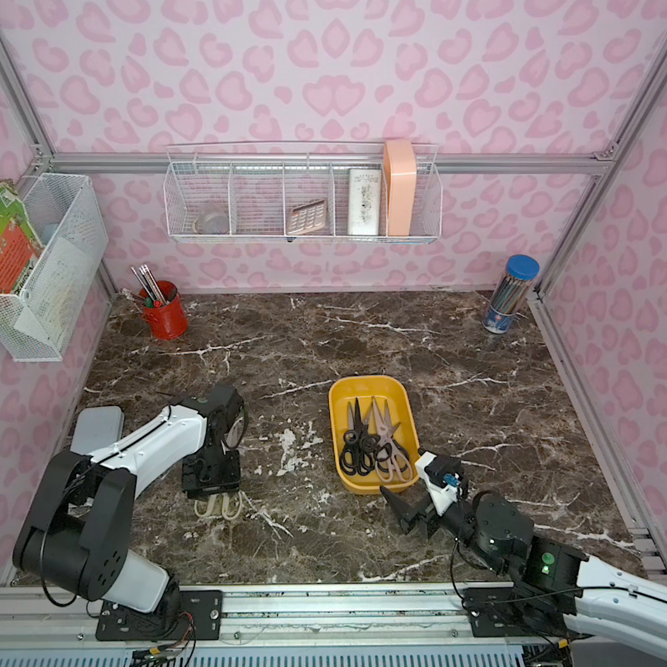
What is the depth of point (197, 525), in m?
0.846
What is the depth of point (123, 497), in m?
0.450
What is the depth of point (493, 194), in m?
1.055
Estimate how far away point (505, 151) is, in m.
0.974
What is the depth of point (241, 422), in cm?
98.4
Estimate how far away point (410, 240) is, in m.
0.961
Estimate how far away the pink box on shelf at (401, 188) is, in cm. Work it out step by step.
Edges: (401, 141), (401, 236)
Physical size ≈ 18.3 cm
Apparent size = 236 - 141 = 95 px
Focal length ≈ 450 px
Distance from the camera = focal length * physical size / apparent size = 450 * 18.3 / 95 = 86.7 cm
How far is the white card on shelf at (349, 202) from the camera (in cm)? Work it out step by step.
Edges: (348, 235), (350, 168)
Physical size ≈ 13.6 cm
Apparent size = sqrt((350 - 348)^2 + (235 - 168)^2) = 67 px
Distance from the camera = focal length * physical size / apparent size = 450 * 13.6 / 67 = 91.3 cm
